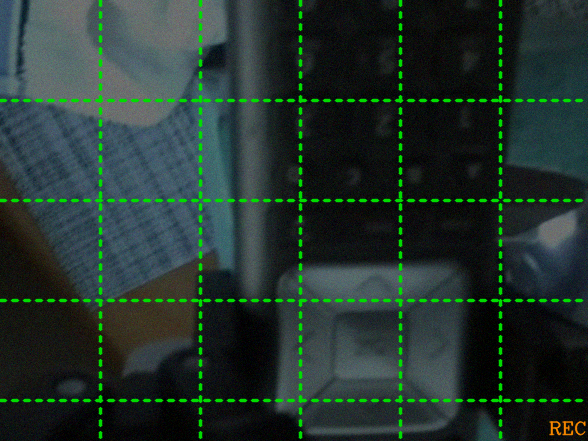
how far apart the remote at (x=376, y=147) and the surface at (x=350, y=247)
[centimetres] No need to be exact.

2 cm

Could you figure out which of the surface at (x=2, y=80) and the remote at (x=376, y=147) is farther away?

the surface at (x=2, y=80)

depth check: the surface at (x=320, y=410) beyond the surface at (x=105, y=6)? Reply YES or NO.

NO

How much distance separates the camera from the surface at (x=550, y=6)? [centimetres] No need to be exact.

33 cm

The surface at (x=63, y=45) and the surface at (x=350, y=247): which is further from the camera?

the surface at (x=63, y=45)

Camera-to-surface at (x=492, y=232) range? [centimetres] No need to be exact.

14 cm

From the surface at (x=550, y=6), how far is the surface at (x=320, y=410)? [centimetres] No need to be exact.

23 cm

